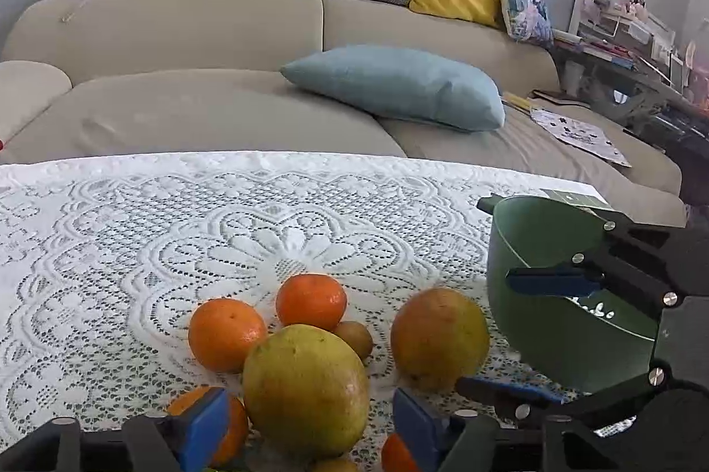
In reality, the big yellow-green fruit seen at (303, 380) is 6.0 centimetres wide.
